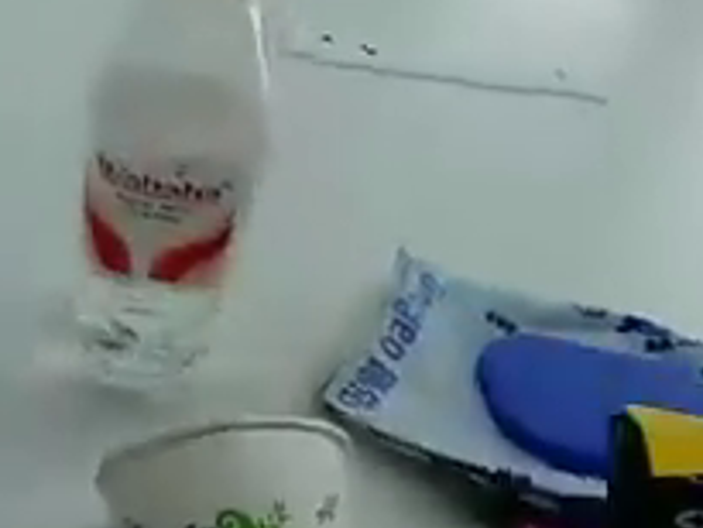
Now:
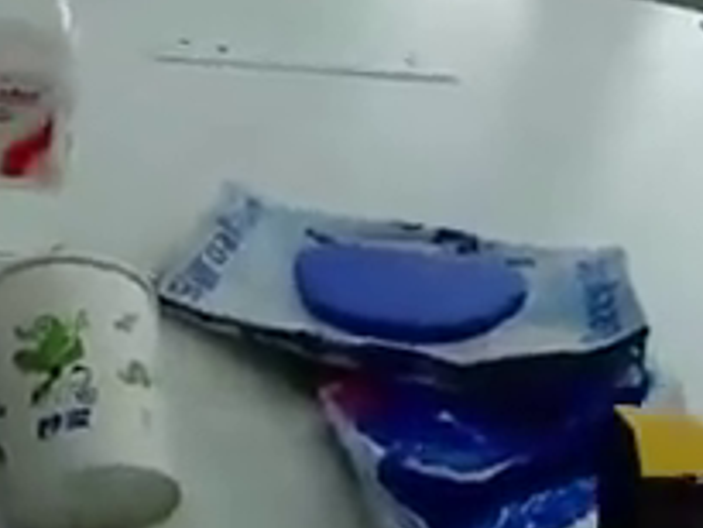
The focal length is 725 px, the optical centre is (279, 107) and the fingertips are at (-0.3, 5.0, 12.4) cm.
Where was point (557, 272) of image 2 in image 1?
out of view
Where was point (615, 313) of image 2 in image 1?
out of view
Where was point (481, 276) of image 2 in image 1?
[678, 388]
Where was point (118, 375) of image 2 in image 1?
out of view
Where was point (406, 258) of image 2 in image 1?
[595, 359]
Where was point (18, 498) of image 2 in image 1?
out of view
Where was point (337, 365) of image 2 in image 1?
[535, 506]
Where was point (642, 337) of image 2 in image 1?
out of view
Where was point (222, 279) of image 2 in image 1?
[398, 380]
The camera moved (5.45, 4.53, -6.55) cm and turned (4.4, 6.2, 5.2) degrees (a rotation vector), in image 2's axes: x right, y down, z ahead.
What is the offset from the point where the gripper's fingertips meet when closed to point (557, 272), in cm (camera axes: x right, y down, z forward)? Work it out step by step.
Match in image 1: out of view, so can't triangulate
Estimated depth ~ 32.1 cm
Right of the camera ~ 13.2 cm
Down from the camera ~ 7.8 cm
Offset = (right, down, depth) - fingertips = (13.2, 7.8, 32.1) - (-0.3, 5.0, 12.4) = (13.5, 2.8, 19.7) cm
Between the fingers? no
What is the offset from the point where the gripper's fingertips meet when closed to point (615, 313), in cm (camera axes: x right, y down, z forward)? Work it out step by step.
Match in image 1: out of view, so can't triangulate
Estimated depth ~ 25.8 cm
Right of the camera ~ 13.4 cm
Down from the camera ~ 8.2 cm
Offset = (right, down, depth) - fingertips = (13.4, 8.2, 25.8) - (-0.3, 5.0, 12.4) = (13.7, 3.2, 13.4) cm
Between the fingers? no
